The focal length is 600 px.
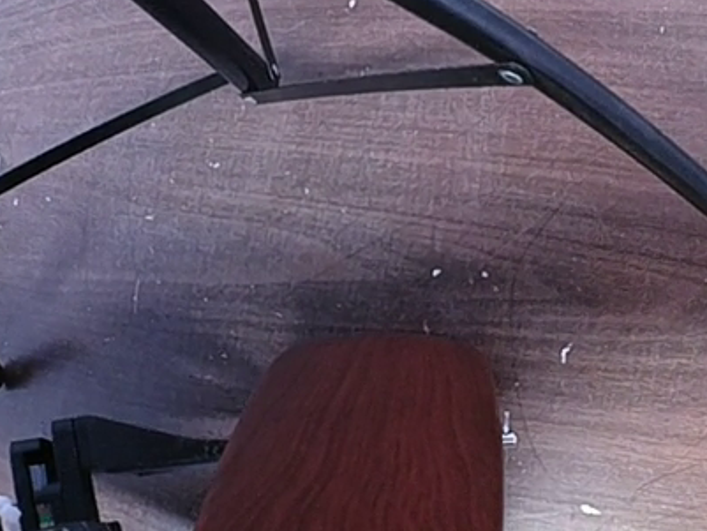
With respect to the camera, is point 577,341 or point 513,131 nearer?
point 577,341

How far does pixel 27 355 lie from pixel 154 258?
114 millimetres

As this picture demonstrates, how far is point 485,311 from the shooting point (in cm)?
25.4

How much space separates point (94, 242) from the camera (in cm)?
32.7

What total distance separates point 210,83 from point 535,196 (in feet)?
0.52

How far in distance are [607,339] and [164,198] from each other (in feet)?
0.77

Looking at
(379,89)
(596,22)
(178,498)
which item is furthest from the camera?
(178,498)

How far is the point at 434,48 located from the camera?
0.28 m

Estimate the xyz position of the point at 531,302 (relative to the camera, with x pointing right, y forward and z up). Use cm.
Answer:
(7.6, 24.9, -1.6)

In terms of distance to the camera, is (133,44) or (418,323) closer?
(418,323)

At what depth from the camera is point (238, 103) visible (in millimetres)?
310

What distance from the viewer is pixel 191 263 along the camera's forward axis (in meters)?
0.30

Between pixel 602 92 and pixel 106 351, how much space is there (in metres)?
0.28

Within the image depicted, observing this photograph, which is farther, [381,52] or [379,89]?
[381,52]

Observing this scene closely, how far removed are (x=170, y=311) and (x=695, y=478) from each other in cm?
26.6

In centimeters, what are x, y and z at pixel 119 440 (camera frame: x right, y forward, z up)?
(-8.6, 20.2, -6.4)

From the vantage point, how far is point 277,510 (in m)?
0.09

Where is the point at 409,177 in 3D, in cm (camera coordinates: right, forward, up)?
(2.6, 27.4, 4.1)

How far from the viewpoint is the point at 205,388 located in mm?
290

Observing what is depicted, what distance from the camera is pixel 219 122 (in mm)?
312

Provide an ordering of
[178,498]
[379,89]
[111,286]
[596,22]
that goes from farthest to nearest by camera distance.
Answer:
[111,286]
[178,498]
[596,22]
[379,89]

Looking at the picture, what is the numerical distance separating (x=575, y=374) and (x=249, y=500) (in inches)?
7.35

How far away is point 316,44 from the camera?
301 mm
